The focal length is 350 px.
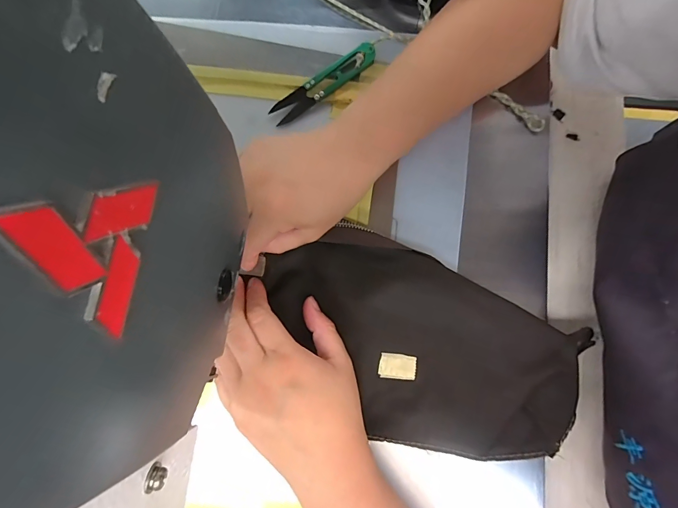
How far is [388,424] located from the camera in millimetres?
257

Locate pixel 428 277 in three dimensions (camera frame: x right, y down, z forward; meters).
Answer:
(0.064, 0.017, 0.256)

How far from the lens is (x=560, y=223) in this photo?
0.965ft

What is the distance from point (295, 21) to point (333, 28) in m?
0.037

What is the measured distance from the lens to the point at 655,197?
0.712ft

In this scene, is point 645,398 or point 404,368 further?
point 404,368

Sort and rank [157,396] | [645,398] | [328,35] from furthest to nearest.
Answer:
[328,35] > [645,398] > [157,396]

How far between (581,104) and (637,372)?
232 mm

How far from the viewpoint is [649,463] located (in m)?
0.197

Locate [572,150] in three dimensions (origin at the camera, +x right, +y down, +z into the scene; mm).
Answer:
(203, -90, 310)

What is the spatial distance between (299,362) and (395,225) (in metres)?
0.132

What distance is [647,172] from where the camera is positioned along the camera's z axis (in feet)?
0.753

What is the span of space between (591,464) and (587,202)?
0.200m

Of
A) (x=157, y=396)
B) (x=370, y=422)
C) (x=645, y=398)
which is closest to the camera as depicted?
(x=157, y=396)

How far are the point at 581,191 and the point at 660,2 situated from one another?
13.4 cm

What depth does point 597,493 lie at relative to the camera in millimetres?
256

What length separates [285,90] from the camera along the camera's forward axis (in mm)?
312

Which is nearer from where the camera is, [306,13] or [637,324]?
[637,324]

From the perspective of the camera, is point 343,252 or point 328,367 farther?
point 343,252

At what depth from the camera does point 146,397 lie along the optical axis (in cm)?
11.1

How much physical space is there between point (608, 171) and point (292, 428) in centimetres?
32.2

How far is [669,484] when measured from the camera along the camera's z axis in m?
0.186

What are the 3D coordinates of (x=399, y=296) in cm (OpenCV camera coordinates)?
(4.4, 3.0, 25.4)
